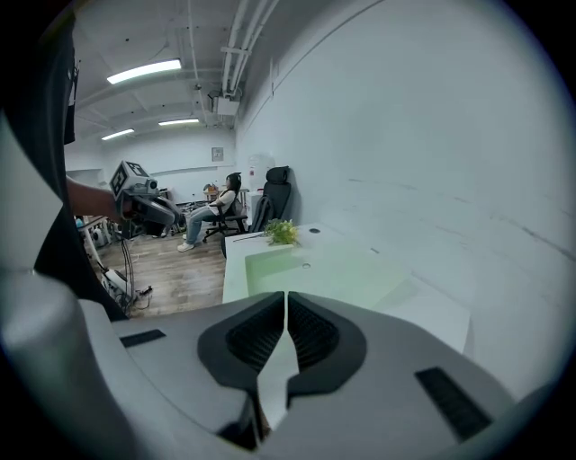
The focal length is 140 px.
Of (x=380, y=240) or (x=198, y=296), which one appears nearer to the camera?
(x=380, y=240)

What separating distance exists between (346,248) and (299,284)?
32.5 centimetres

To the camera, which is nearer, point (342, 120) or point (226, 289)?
point (226, 289)

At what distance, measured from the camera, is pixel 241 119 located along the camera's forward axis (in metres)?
3.272

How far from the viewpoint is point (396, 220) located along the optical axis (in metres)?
0.469

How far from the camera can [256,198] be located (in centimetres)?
155.6

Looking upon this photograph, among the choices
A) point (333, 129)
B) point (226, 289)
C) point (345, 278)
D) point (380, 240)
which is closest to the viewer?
point (226, 289)

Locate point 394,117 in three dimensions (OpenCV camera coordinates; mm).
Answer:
(422, -438, 368)

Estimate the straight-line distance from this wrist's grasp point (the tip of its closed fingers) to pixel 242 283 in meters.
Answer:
0.254

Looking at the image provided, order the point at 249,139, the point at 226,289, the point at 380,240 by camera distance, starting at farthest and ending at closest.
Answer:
1. the point at 249,139
2. the point at 380,240
3. the point at 226,289

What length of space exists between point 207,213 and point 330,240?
2.072 meters

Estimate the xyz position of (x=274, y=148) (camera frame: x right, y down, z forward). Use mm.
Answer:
(-179, -930, 1483)

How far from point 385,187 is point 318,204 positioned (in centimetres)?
47.9

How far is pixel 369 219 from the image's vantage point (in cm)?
58.7

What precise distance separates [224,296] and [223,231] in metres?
2.279

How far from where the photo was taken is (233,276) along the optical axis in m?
0.337

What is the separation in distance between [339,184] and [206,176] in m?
5.583

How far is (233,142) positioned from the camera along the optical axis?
471.6cm

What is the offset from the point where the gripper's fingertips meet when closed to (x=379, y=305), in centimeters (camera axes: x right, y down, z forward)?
(25.6, 16.7, 19.5)

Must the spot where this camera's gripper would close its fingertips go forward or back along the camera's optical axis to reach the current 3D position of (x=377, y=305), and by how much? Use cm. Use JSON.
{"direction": "forward", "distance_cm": 19.5}

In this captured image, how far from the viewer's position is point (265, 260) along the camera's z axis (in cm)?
47.0

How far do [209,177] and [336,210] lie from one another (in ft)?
18.216

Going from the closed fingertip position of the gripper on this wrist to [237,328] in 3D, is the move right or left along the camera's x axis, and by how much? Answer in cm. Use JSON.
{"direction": "left", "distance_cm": 1.8}

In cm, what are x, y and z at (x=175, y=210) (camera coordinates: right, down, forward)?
(-23.0, -3.2, 22.6)

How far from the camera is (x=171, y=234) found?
2.324 meters

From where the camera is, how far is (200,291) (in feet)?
3.827

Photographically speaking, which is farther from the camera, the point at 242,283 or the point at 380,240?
the point at 380,240
